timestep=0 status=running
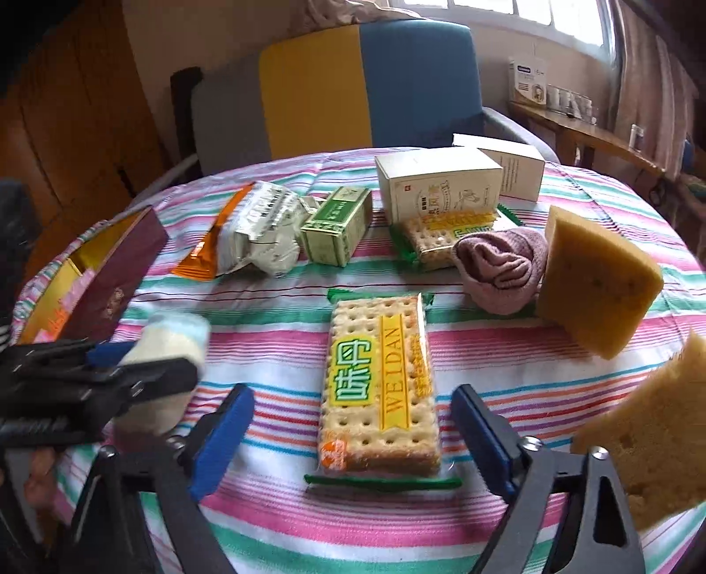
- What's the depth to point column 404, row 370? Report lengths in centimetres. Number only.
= 11
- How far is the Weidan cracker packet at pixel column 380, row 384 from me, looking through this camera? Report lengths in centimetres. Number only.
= 11
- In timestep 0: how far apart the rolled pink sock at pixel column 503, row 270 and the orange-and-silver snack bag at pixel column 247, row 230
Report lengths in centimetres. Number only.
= 15
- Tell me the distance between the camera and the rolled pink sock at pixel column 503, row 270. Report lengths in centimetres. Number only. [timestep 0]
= 12
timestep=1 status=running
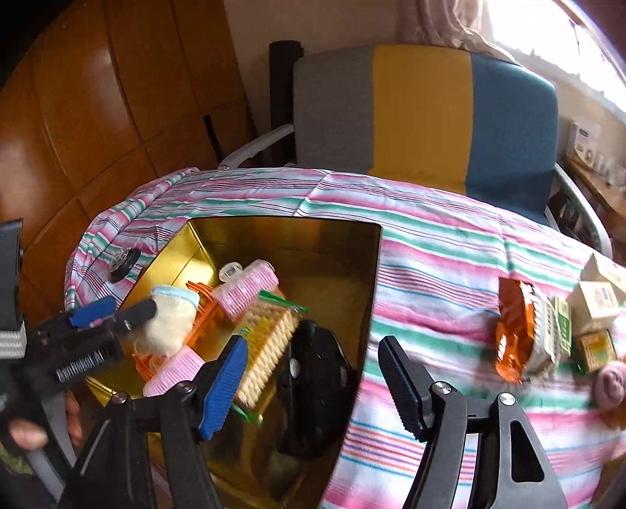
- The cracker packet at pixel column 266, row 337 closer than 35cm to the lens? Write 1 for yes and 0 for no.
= 1
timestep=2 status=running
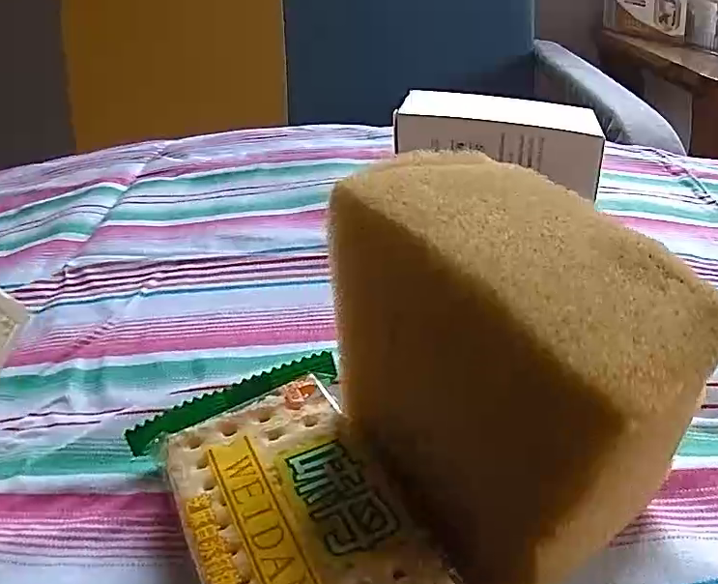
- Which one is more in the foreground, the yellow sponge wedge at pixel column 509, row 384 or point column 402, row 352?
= yellow sponge wedge at pixel column 509, row 384
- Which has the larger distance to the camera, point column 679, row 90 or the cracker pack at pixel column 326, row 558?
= point column 679, row 90
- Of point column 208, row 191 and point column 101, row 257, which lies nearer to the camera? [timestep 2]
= point column 101, row 257
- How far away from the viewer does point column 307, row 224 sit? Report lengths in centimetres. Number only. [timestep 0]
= 18
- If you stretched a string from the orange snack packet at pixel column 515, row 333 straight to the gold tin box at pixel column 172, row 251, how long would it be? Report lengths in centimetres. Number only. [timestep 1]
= 41
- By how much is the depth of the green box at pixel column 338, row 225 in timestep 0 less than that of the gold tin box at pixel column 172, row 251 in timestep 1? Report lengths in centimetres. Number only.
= 12
